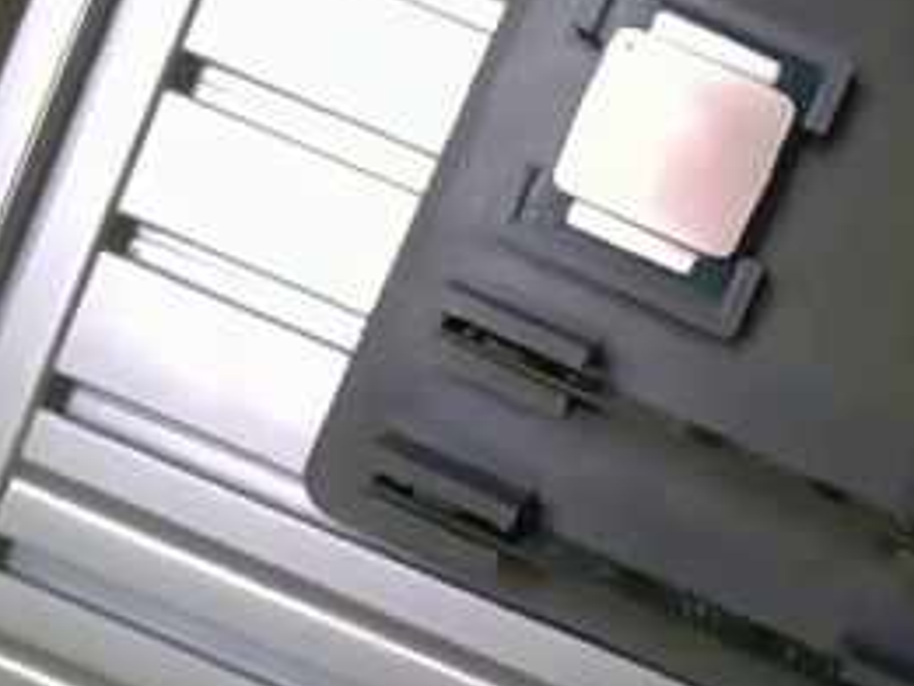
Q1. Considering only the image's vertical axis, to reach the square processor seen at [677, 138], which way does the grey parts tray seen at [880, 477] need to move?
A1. up

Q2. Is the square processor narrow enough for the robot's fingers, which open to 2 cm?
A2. no

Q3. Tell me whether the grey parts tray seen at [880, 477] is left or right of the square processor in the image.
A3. right

